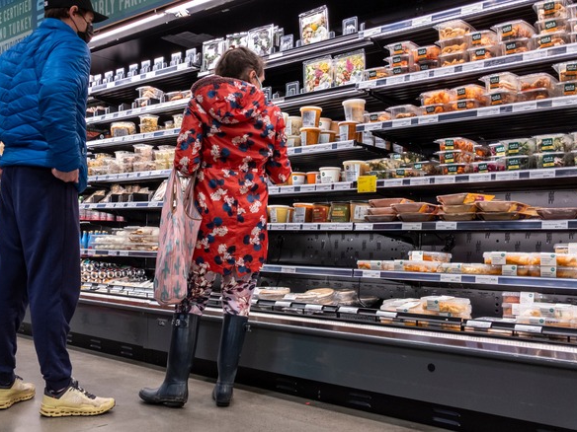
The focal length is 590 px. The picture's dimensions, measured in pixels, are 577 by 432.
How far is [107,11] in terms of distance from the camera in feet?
17.4

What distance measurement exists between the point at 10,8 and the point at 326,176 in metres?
4.66

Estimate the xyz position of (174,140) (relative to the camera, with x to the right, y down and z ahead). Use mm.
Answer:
(-1057, -700, 5461)

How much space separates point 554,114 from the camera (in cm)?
331

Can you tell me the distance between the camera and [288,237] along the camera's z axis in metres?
4.68

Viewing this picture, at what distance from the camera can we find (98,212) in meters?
5.94

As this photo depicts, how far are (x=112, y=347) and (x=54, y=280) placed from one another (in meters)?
1.71

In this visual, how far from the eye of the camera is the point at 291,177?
4.17m

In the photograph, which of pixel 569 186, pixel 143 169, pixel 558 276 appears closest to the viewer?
pixel 558 276

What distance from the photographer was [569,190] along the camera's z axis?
3480mm

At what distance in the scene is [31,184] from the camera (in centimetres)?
251

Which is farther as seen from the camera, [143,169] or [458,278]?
[143,169]

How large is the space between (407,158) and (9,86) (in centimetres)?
224

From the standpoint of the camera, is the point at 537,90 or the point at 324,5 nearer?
the point at 537,90

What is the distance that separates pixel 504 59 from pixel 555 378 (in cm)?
170

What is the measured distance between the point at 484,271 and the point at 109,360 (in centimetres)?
243

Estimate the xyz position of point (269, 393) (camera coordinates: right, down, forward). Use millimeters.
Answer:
(-103, 941, 3137)

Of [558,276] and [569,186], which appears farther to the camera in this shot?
[569,186]

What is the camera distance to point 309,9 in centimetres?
459

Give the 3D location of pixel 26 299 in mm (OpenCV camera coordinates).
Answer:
(-1218, 388, 2728)

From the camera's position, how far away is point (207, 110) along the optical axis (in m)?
2.76

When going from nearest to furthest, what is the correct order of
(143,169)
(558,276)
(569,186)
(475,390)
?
1. (475,390)
2. (558,276)
3. (569,186)
4. (143,169)

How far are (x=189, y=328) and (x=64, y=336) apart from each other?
22.0 inches
